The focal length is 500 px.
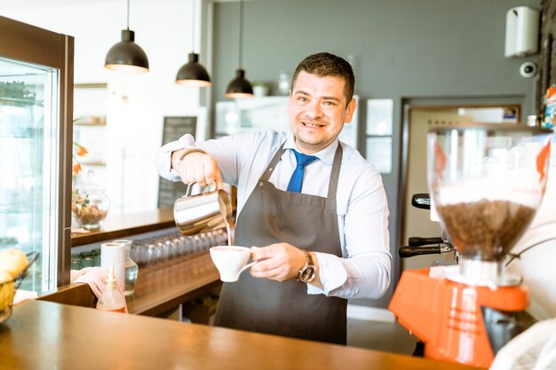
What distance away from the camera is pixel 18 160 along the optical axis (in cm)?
159

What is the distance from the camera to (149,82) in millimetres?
5684

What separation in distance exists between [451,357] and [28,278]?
1.39 m

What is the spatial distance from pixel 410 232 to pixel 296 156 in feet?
12.3

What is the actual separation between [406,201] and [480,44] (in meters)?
1.72

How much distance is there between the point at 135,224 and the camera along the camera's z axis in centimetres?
329

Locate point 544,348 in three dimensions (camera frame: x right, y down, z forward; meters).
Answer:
(0.38, 0.24, 0.72)

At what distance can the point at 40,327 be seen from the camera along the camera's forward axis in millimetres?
1132

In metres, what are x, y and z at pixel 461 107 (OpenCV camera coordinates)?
(1.85, -0.78, 5.02)

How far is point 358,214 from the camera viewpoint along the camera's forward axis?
1760 mm

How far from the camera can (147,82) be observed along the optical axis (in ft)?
18.7

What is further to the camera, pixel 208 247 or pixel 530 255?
pixel 208 247

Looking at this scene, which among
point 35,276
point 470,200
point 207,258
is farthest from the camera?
point 207,258

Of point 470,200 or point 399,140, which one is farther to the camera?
point 399,140

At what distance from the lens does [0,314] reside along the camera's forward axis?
43.6 inches

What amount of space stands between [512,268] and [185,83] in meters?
3.79

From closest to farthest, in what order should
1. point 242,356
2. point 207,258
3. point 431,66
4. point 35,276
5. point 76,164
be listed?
1. point 242,356
2. point 35,276
3. point 76,164
4. point 207,258
5. point 431,66

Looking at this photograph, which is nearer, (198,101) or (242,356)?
(242,356)

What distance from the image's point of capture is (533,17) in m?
4.40

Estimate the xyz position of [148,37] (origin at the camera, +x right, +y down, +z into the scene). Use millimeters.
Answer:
(-1470, -1678, 5645)

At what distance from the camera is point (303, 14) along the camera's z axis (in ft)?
17.3

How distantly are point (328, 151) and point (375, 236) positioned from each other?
1.28ft

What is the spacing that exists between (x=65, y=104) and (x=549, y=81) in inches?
151
